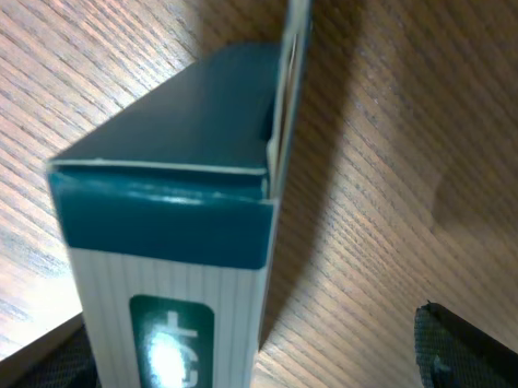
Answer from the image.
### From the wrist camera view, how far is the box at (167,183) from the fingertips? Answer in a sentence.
The distance from the fingertips to the box at (167,183) is 0.074 metres.

